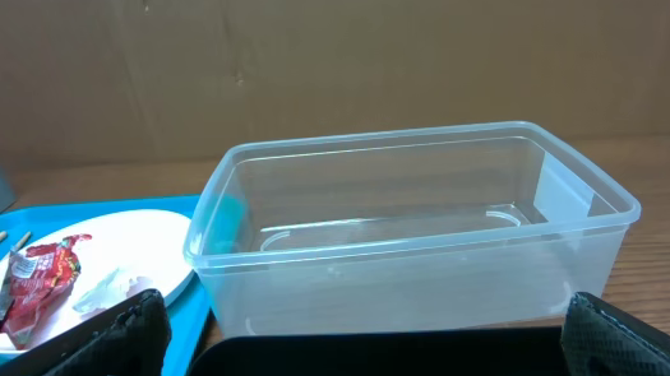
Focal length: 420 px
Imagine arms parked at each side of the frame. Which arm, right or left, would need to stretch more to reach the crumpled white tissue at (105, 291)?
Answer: right
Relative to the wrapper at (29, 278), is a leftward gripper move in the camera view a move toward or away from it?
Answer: toward
